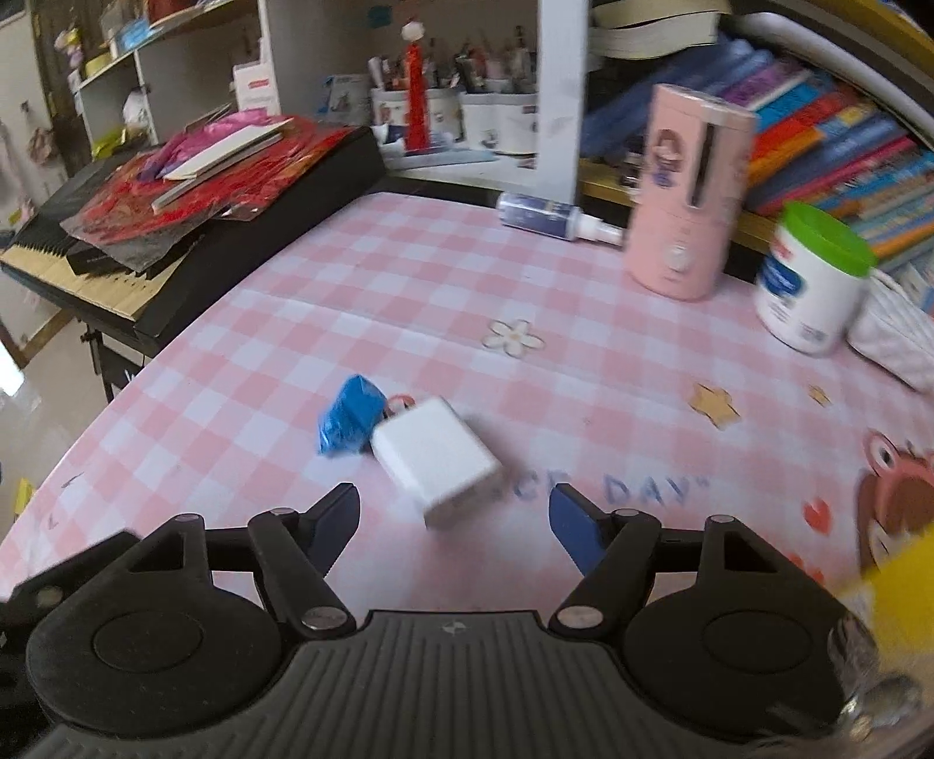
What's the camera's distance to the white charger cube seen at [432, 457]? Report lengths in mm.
199 mm
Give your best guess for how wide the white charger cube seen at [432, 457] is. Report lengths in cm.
4.4 cm
